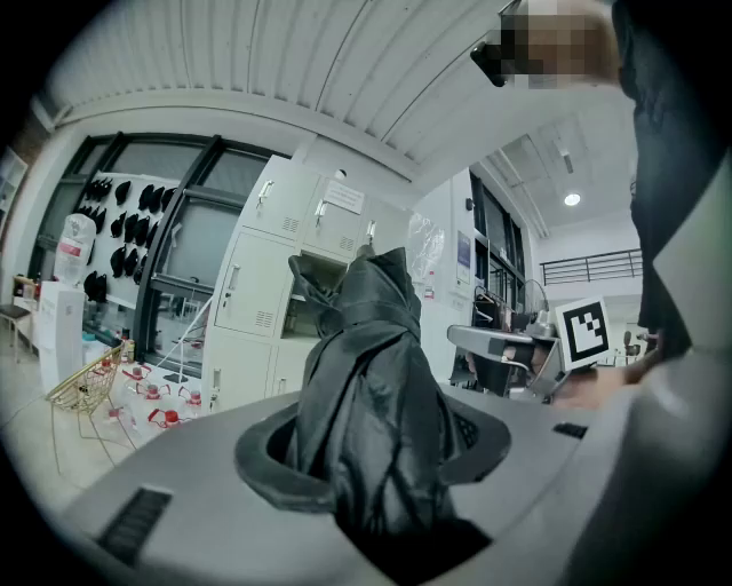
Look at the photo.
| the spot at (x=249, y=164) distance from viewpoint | 4.5 ft |
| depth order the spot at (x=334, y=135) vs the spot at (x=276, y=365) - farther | the spot at (x=334, y=135) |
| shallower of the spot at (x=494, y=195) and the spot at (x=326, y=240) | the spot at (x=326, y=240) |
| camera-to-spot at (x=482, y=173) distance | 11.1 ft |
